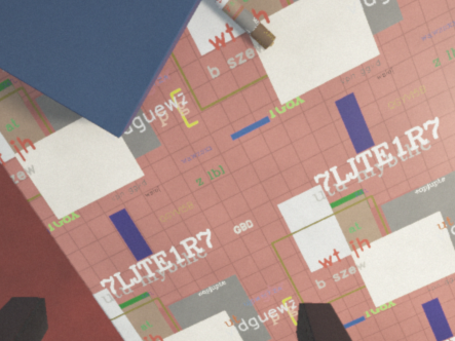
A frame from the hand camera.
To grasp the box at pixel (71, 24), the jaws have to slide left.
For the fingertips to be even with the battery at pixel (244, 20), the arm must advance 0.222 meters.
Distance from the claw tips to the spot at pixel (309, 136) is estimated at 0.244 meters.
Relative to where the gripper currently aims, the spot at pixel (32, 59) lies 0.096 meters to the left and 0.049 meters up.
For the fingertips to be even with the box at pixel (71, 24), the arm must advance 0.188 meters.
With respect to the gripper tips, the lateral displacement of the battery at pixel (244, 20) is 0.028 meters to the right.
